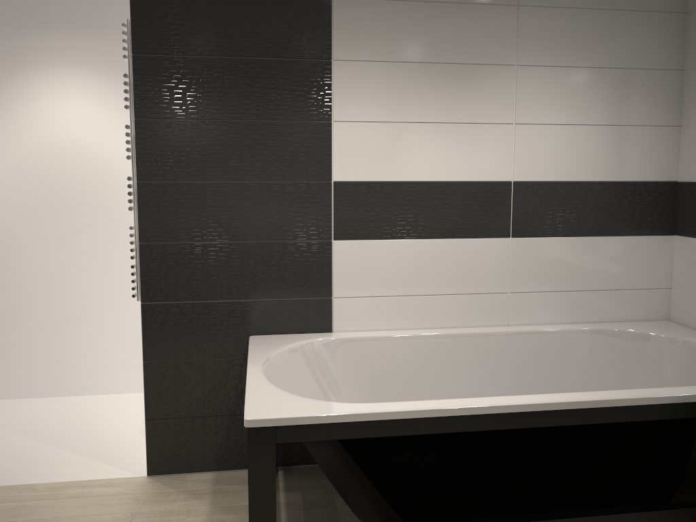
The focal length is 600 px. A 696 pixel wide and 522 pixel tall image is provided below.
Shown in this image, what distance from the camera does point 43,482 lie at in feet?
9.32

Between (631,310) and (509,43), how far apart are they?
1.51 metres

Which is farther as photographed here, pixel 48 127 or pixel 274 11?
pixel 48 127

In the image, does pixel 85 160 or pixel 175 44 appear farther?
pixel 85 160

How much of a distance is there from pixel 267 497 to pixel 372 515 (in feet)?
1.62

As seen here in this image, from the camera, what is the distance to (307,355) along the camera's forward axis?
9.05 ft

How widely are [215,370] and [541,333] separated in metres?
1.60

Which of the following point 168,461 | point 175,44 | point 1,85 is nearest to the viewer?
point 175,44

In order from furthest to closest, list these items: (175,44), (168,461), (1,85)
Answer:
(1,85)
(168,461)
(175,44)

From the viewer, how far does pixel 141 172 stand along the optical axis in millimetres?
2722

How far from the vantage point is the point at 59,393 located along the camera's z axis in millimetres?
3936

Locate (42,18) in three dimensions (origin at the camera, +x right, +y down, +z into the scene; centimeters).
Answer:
(-187, -136, 369)

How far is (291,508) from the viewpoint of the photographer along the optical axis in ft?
8.57

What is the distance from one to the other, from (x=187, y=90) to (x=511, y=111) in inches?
60.5

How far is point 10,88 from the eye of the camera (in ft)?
12.1

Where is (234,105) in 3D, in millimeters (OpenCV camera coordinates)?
(-519, -618, 2749)

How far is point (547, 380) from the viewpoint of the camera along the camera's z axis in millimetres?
2992

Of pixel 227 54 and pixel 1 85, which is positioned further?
pixel 1 85

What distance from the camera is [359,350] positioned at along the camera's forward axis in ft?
9.37

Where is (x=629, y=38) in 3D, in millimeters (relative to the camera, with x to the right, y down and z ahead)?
(1397, -1005, 2987)

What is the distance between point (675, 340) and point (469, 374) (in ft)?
3.22

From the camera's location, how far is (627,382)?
2.98m

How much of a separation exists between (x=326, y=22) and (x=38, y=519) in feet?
8.17
